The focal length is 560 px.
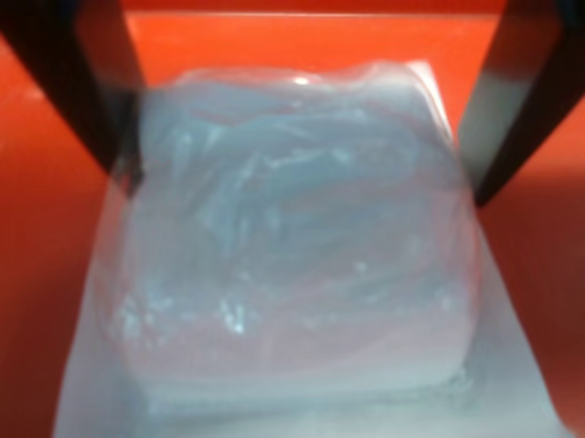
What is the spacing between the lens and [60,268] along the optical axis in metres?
0.108

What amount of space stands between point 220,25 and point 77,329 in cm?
9.9

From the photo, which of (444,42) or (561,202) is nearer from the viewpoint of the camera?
(561,202)

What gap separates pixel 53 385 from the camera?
8.9 cm

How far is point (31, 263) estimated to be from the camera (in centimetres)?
11.0

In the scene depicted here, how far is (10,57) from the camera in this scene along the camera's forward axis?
0.157 m

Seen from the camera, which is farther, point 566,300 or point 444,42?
point 444,42

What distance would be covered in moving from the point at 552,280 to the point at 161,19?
0.412 feet

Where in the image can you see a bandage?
[293, 245]

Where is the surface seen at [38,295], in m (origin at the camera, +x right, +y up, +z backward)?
(-0.047, -0.015, -0.105)

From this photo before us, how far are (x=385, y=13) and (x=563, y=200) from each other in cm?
7.4

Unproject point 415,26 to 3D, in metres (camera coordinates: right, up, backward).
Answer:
(0.032, 0.049, -0.148)

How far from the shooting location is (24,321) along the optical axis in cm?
10.2

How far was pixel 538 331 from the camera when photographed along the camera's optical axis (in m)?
0.091

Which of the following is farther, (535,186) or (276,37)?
(276,37)

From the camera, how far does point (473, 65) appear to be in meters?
0.136

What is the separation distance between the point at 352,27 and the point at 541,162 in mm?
64

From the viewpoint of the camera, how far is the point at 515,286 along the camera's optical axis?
0.094m
